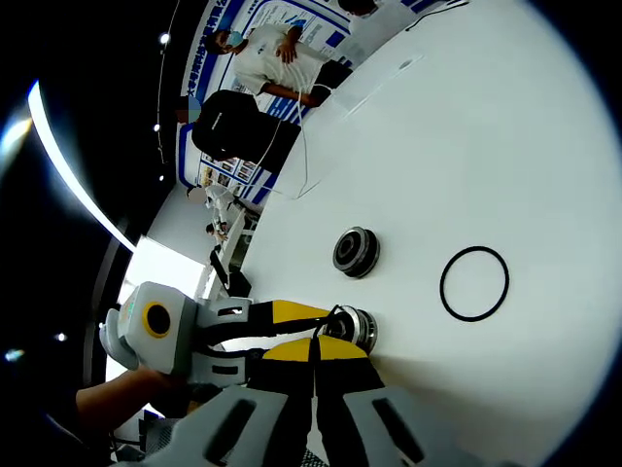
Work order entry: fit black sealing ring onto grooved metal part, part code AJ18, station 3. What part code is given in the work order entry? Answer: AJ18
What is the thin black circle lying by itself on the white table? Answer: It looks like a thin black ring, such as a rubber O-ring.
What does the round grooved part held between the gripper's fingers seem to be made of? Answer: It seems to be made of shiny metal.
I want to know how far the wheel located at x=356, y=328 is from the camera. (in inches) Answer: 5 in
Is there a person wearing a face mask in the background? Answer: Yes, a person in the background is wearing a face mask.
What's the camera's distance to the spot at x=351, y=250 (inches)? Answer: 7 in
